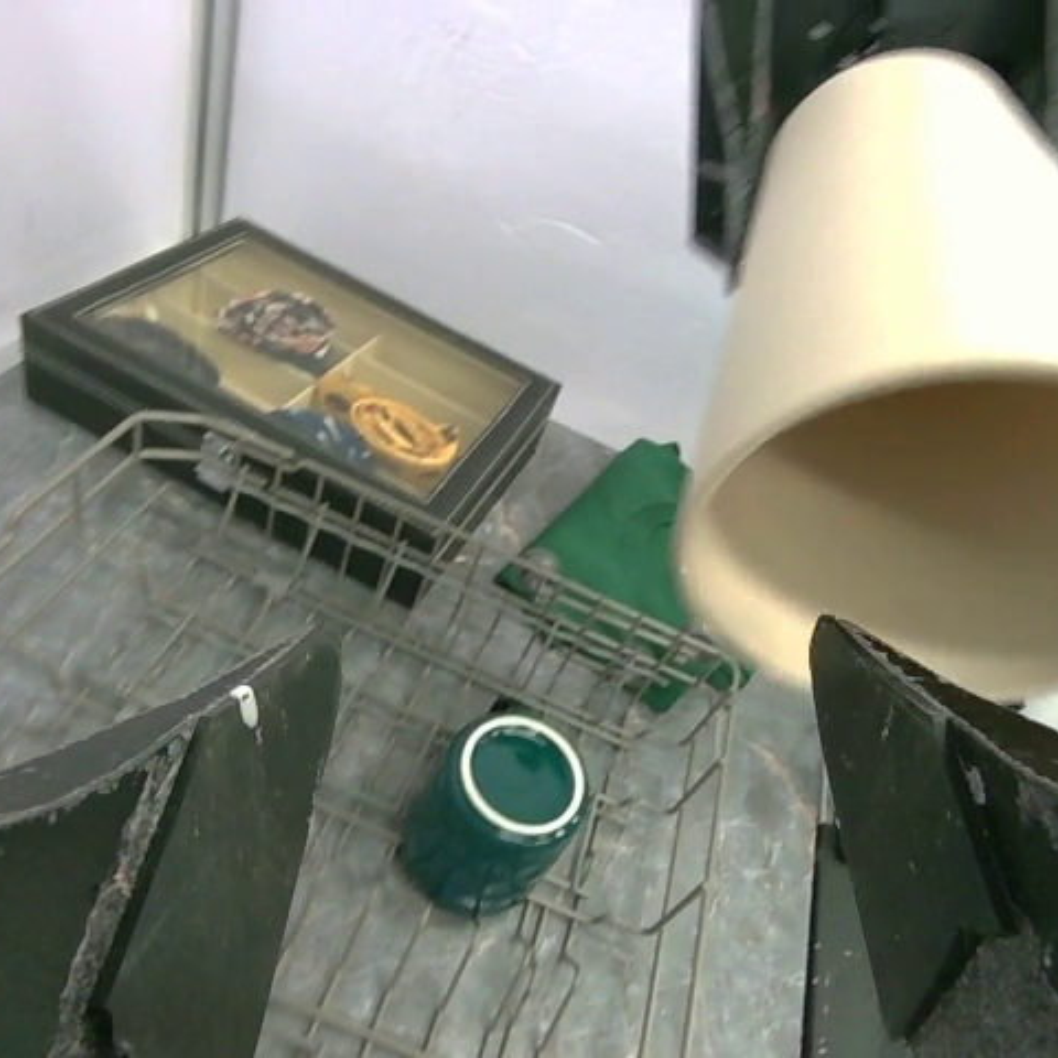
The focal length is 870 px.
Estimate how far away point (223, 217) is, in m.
0.880
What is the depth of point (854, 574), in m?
0.176
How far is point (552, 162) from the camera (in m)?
0.770
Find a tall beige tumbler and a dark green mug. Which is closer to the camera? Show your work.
Tall beige tumbler: at (970, 452), depth ≈ 18.0 cm
Dark green mug: at (499, 810), depth ≈ 44.4 cm
Comparison: 18.0 < 44.4
Closer: tall beige tumbler
